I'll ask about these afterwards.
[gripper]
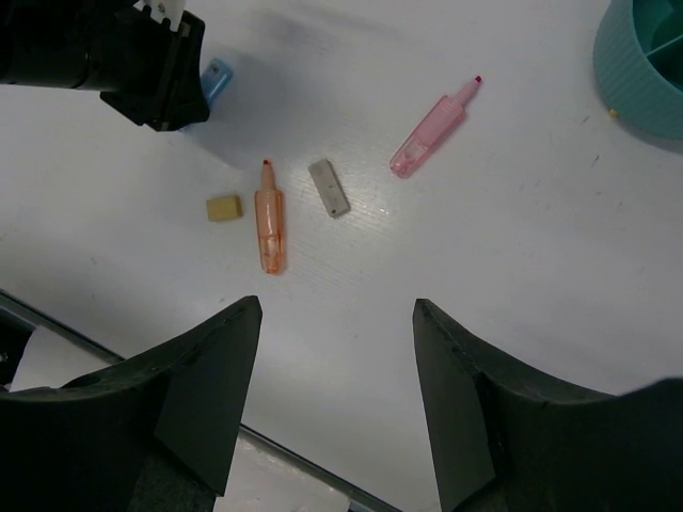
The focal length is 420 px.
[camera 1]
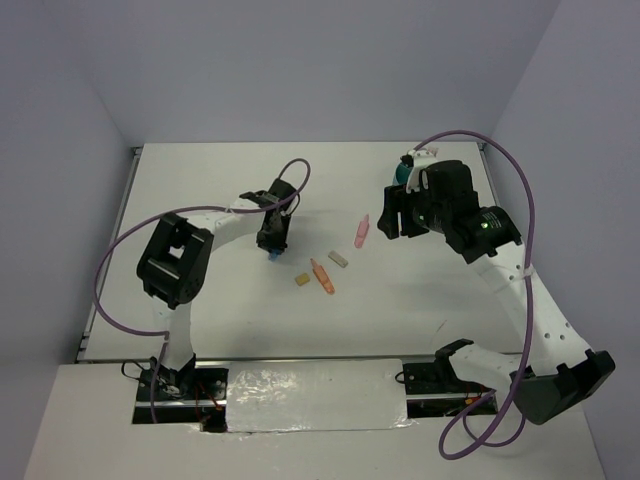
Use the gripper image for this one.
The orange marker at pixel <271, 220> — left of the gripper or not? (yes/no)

yes

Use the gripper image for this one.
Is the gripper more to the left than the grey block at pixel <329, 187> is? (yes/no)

no

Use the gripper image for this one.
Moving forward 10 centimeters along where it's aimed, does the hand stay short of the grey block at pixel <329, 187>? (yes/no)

yes

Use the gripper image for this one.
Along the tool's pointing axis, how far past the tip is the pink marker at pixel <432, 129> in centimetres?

25.1 centimeters

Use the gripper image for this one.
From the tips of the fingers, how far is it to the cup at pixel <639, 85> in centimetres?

29.5 centimeters

